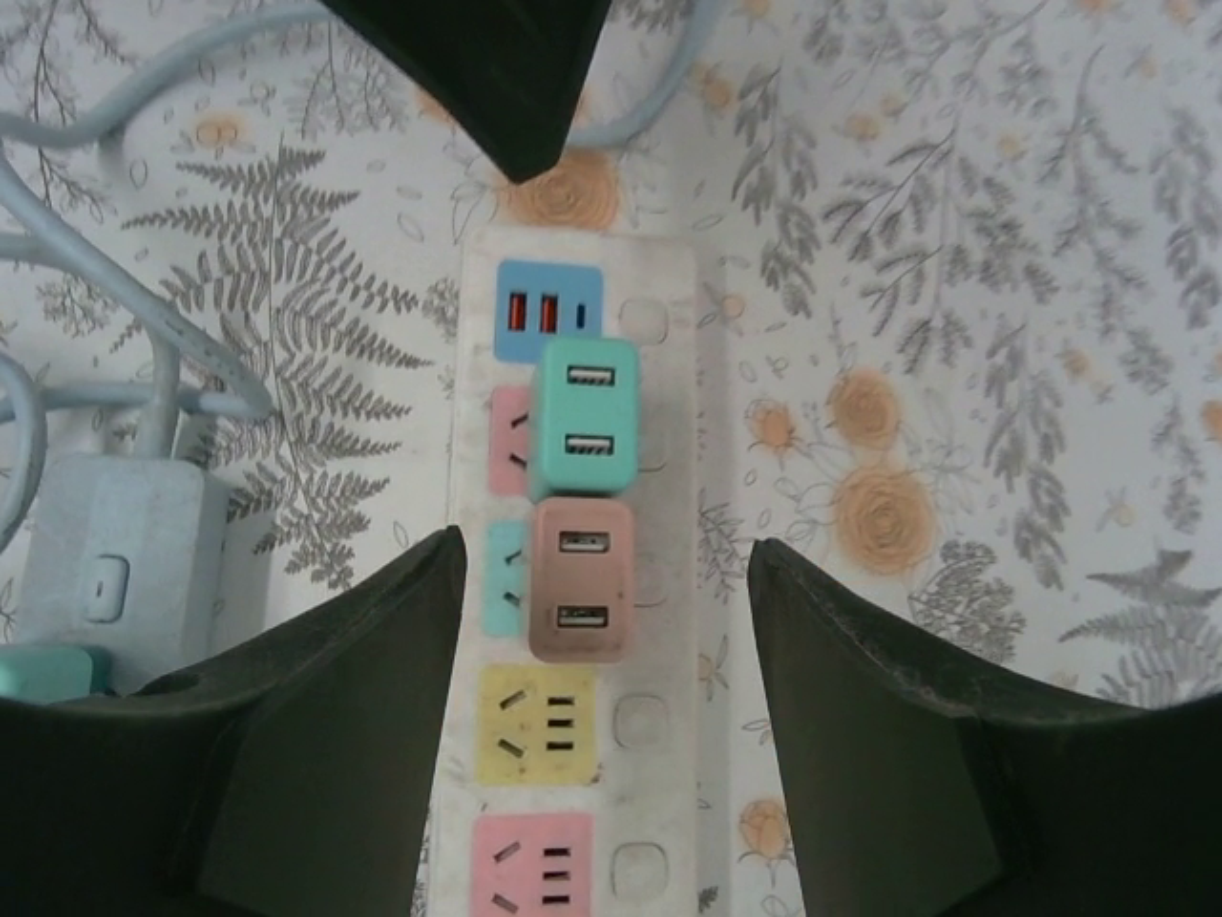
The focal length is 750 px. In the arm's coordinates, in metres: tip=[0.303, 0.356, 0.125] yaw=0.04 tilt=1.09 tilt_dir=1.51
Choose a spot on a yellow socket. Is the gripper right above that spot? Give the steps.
Yellow socket: at (535, 723)
Where the gripper would land: (580, 563)
Offset right in the picture ≈ -0.006 m
Offset up in the picture ≈ -0.043 m
Picture right, in the arm's axes = (cos(yaw), sin(yaw)) = (cos(0.04), sin(0.04)) = (0.999, 0.040)
Picture up, in the arm's axes = (-sin(yaw), cos(yaw)) = (-0.040, 0.999)
Move = offset right × picture right + offset up × picture up = -0.006 × (0.999, 0.040) + (-0.043) × (-0.040, 0.999) = (-0.004, -0.043) m
Target = tip + move = (0.303, 0.356) + (-0.004, -0.043) = (0.299, 0.313) m
Length of the move = √((-0.004)² + (-0.043)²) = 0.043 m
Lined up (within 0.02 m)? 0.043 ≥ 0.02, so no
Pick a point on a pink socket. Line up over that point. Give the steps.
Pink socket: at (531, 860)
Where the gripper would land: (580, 563)
Offset right in the picture ≈ -0.006 m
Offset up in the picture ≈ -0.080 m
Picture right, in the arm's axes = (cos(yaw), sin(yaw)) = (cos(0.04), sin(0.04)) = (0.999, 0.040)
Picture up, in the arm's axes = (-sin(yaw), cos(yaw)) = (-0.040, 0.999)
Move = offset right × picture right + offset up × picture up = -0.006 × (0.999, 0.040) + (-0.080) × (-0.040, 0.999) = (-0.003, -0.080) m
Target = tip + move = (0.303, 0.356) + (-0.003, -0.080) = (0.300, 0.276) m
Length of the move = √((-0.003)² + (-0.080)²) = 0.080 m
Lined up before the move (within 0.02 m)? 0.080 ≥ 0.02, so no
